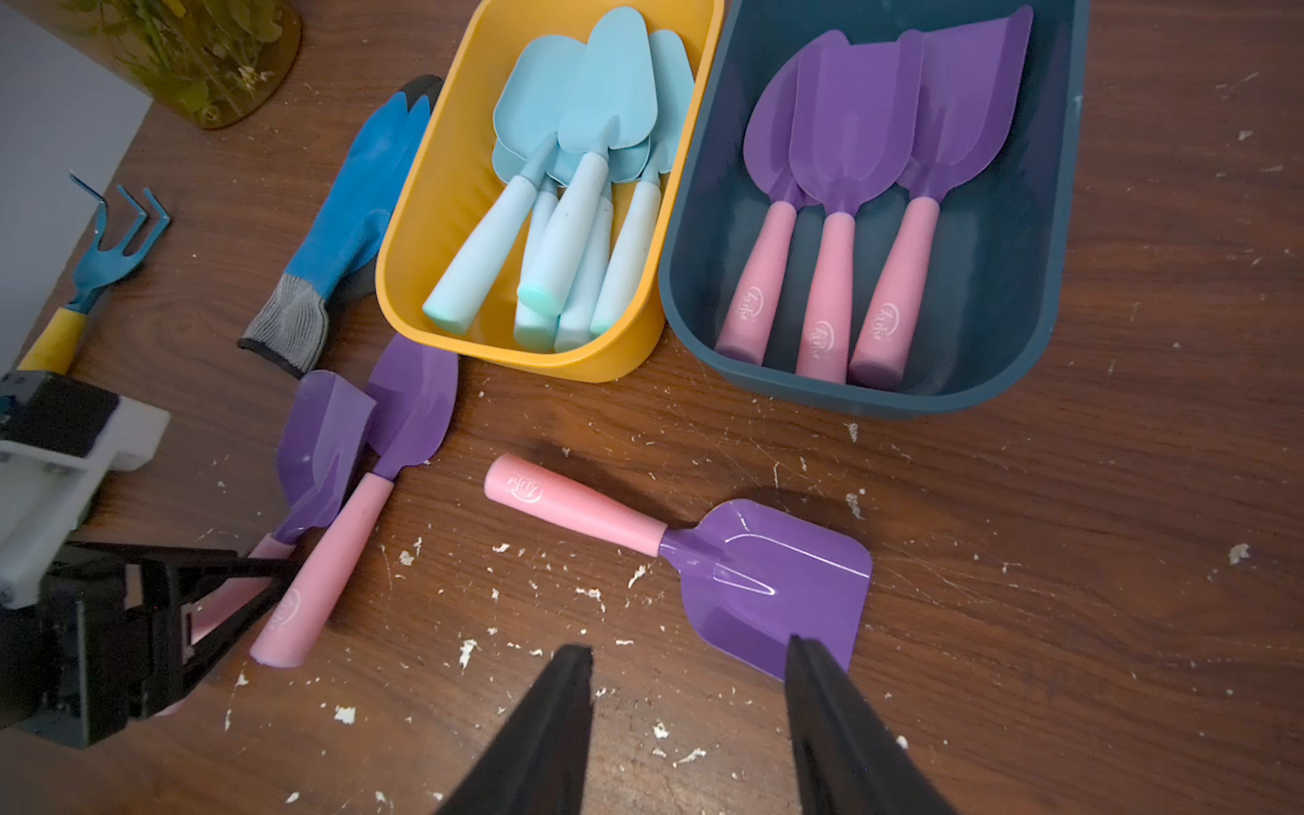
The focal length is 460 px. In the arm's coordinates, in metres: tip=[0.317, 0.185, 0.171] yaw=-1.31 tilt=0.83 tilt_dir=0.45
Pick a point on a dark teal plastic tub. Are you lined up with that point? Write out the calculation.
Dark teal plastic tub: pixel (1023, 282)
Where the gripper would land if it went straight down: (733, 623)
Gap right in the image ~ 0.139 m
Gap up in the image ~ 0.138 m
Image right, in the arm's axes = (cos(yaw), sin(yaw)) = (cos(-1.31), sin(-1.31)) = (0.258, -0.966)
Image up, in the arm's axes = (-sin(yaw), cos(yaw)) = (0.966, 0.258)
Move = gap right * image right + gap up * image up = 0.139 * (0.258, -0.966) + 0.138 * (0.966, 0.258) = (0.169, -0.099) m
Goal = tip + move = (0.317, 0.185) + (0.169, -0.099) = (0.486, 0.086) m
Length of the move = sqrt(0.169**2 + (-0.099)**2) = 0.196 m
Lined up (within 0.02 m)? 0.196 >= 0.02, so no
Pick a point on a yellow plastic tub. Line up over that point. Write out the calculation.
Yellow plastic tub: pixel (437, 211)
Where the gripper would land if it went straight down: (733, 623)
Gap right in the image ~ -0.170 m
Gap up in the image ~ 0.219 m
Image right, in the arm's axes = (cos(yaw), sin(yaw)) = (cos(-1.31), sin(-1.31)) = (0.258, -0.966)
Image up, in the arm's axes = (-sin(yaw), cos(yaw)) = (0.966, 0.258)
Move = gap right * image right + gap up * image up = -0.170 * (0.258, -0.966) + 0.219 * (0.966, 0.258) = (0.168, 0.221) m
Goal = tip + move = (0.317, 0.185) + (0.168, 0.221) = (0.485, 0.406) m
Length of the move = sqrt(0.168**2 + 0.221**2) = 0.278 m
Lined up before the move (within 0.02 m)? 0.278 >= 0.02, so no
